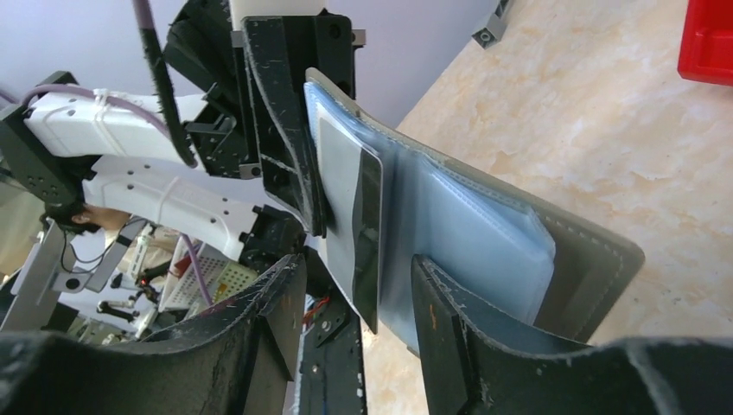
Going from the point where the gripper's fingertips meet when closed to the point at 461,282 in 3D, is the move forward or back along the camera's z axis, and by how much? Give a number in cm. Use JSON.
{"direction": "back", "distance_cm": 2.4}

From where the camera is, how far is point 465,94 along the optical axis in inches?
21.20

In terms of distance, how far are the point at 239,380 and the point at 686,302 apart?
235 mm

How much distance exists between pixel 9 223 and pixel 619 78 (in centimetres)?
434.7

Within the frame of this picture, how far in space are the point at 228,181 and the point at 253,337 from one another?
76.8 cm

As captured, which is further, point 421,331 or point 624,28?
point 624,28

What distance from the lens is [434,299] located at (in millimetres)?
97

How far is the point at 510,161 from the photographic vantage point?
37.8 cm

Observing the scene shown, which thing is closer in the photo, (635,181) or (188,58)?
(635,181)

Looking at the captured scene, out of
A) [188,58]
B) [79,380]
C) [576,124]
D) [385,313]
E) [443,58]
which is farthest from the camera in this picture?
[443,58]

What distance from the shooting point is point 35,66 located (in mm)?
639

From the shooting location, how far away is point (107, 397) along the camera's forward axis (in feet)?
0.123

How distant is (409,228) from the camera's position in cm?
14.0

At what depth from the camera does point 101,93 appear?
1.231ft

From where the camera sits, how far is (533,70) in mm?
427

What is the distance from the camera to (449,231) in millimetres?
123

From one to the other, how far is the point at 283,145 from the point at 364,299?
0.347ft

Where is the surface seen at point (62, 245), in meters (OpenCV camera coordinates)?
(-0.575, 0.066, 0.698)

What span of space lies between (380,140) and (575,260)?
0.073 metres

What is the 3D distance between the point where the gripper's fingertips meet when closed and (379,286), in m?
0.018

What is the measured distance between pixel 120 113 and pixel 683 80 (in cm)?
47.6

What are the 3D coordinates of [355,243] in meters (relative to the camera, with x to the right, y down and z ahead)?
(-0.005, 0.014, 0.163)

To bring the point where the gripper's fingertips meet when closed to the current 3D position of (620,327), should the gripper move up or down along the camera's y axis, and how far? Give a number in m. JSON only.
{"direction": "down", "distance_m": 0.048}

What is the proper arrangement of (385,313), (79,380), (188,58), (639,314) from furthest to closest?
1. (188,58)
2. (639,314)
3. (385,313)
4. (79,380)

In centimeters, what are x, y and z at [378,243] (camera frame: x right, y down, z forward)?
(0.5, 1.3, 14.9)

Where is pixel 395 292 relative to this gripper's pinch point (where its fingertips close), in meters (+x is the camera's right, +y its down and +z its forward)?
(0.016, 0.015, 0.011)

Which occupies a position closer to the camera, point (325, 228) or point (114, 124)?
point (325, 228)
